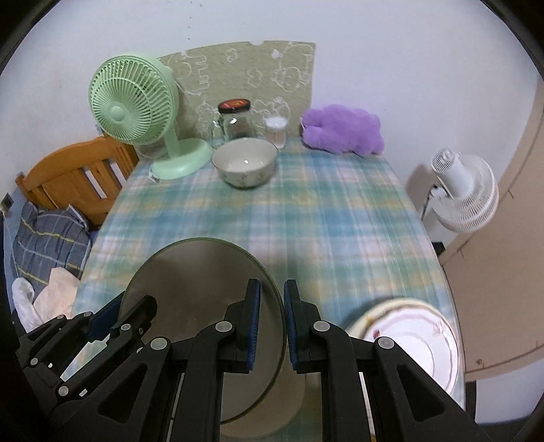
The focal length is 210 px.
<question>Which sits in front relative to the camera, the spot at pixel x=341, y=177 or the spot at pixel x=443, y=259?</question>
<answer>the spot at pixel x=341, y=177</answer>
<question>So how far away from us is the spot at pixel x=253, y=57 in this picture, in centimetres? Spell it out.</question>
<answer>thirty-seven centimetres</answer>
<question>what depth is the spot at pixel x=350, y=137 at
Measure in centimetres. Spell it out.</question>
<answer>forty-six centimetres</answer>
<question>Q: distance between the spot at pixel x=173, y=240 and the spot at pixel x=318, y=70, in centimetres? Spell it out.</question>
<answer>fifty-one centimetres</answer>
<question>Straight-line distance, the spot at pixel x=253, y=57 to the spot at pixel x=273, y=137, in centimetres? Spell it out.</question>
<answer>twenty-two centimetres</answer>
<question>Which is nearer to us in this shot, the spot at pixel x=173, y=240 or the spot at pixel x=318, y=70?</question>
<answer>the spot at pixel x=173, y=240</answer>
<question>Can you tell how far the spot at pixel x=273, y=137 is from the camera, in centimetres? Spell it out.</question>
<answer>forty-eight centimetres</answer>
